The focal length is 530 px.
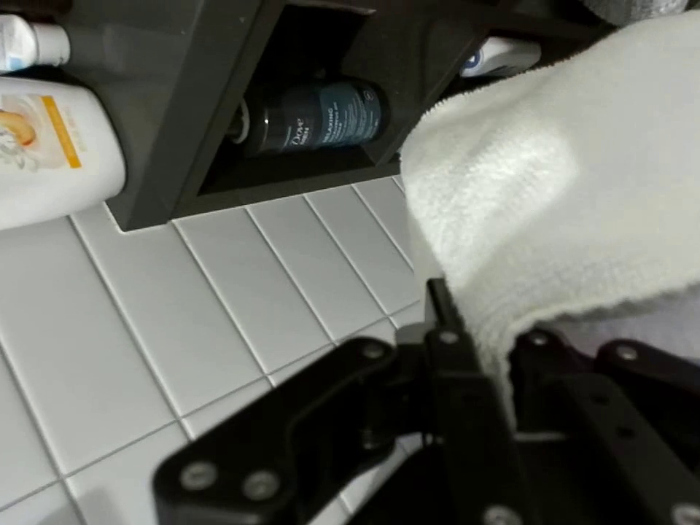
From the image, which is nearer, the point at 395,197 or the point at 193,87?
the point at 193,87

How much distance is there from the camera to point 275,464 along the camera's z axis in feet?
0.29

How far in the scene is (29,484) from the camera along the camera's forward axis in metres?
0.31

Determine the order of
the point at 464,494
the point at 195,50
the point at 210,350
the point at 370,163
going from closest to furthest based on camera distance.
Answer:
the point at 464,494
the point at 195,50
the point at 210,350
the point at 370,163

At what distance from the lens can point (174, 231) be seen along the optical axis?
45.3cm

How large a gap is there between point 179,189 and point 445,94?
0.33m

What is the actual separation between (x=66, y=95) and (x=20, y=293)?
14.0cm

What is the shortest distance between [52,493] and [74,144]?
22.1 cm

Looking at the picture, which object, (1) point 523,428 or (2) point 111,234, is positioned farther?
(2) point 111,234

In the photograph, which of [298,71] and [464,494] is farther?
[298,71]

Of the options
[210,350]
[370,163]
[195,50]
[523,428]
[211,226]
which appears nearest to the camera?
[523,428]

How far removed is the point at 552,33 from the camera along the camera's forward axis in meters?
0.59

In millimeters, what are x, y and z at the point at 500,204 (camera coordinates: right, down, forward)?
(43, -16, 150)

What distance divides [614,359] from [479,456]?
54 mm

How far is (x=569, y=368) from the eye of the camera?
114mm

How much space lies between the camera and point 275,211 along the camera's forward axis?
525mm

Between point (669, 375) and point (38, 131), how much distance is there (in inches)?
15.29

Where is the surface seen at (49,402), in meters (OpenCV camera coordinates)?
(-0.186, 0.087, 0.338)

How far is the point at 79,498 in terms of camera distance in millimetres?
317

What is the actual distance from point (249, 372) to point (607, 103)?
0.33 metres

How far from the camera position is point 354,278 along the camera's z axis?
0.53m

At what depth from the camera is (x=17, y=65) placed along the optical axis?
396mm

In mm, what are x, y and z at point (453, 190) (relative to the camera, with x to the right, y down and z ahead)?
(30, -21, 156)
